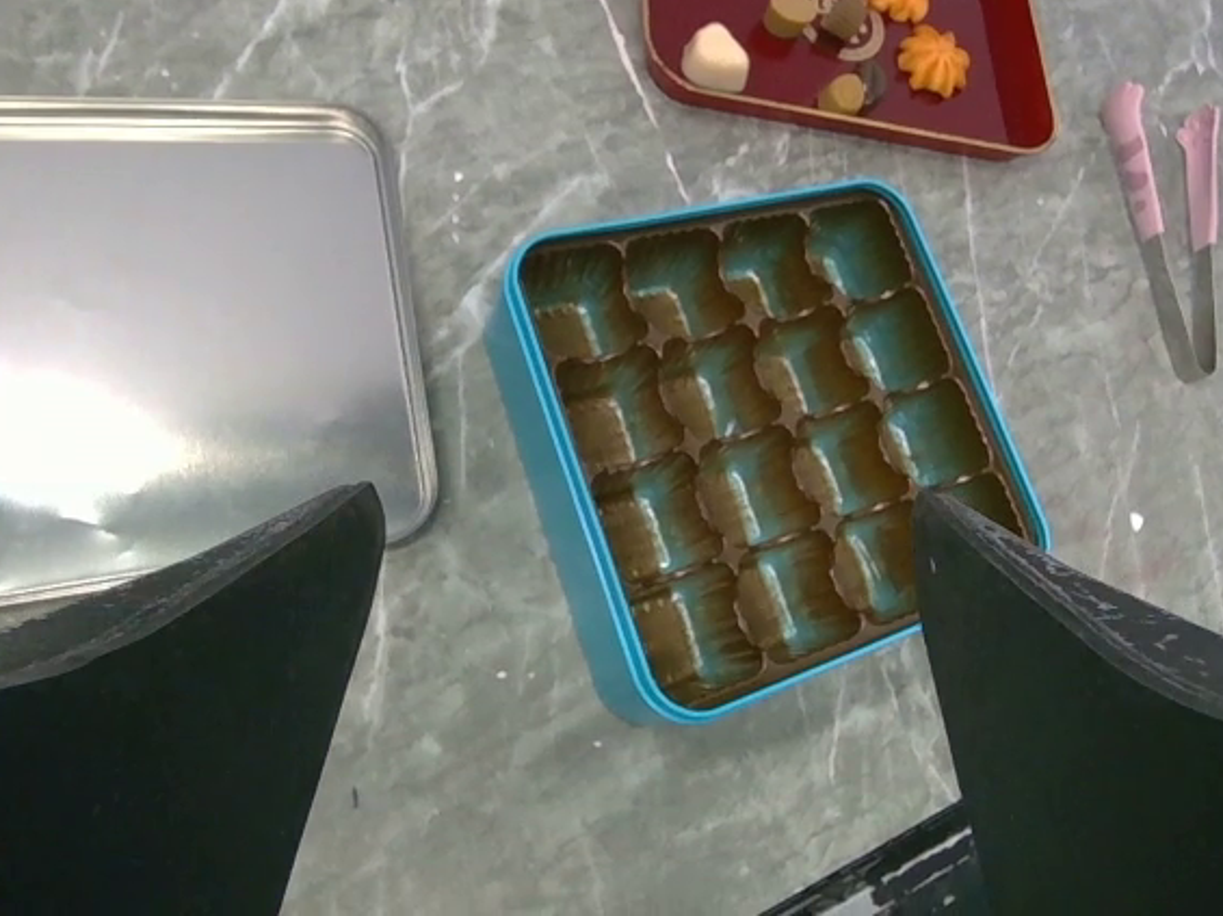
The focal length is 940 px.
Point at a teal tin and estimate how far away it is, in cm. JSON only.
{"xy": [741, 380], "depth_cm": 38.9}
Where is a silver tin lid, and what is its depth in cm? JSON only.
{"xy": [124, 358], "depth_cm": 33.7}
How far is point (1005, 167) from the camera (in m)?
0.52
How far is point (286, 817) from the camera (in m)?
0.12
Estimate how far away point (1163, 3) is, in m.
0.62
